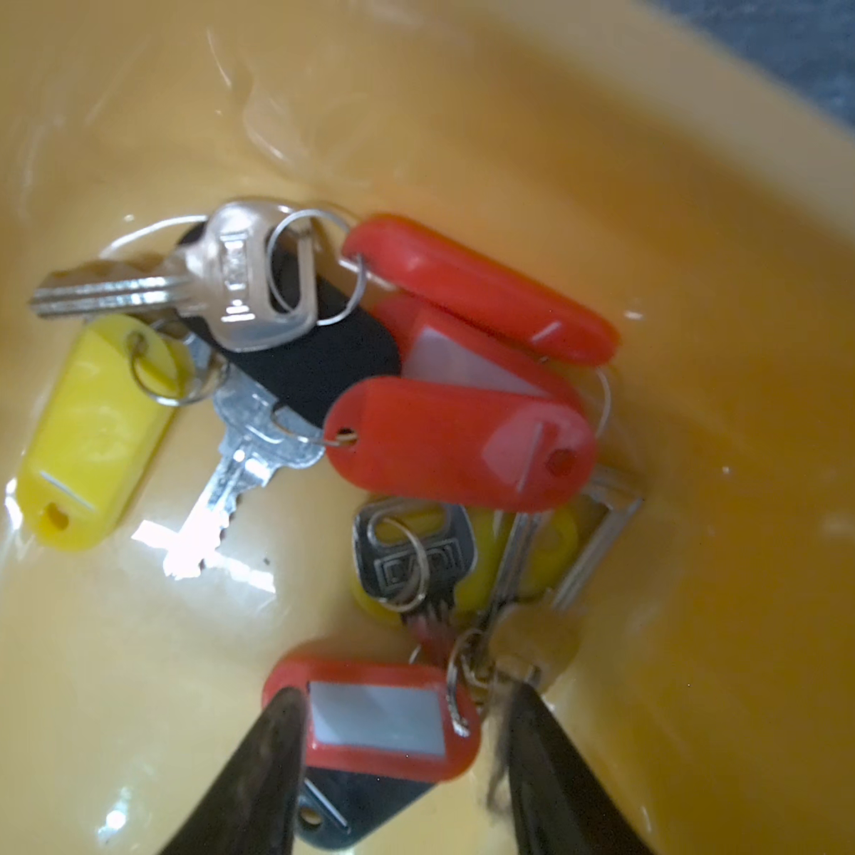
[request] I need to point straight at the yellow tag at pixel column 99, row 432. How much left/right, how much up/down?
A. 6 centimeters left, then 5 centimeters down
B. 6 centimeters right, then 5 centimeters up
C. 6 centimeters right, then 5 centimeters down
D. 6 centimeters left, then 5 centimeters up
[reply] D. 6 centimeters left, then 5 centimeters up
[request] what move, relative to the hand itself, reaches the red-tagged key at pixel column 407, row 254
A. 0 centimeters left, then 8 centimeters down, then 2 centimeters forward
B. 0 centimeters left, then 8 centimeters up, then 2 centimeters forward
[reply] B. 0 centimeters left, then 8 centimeters up, then 2 centimeters forward
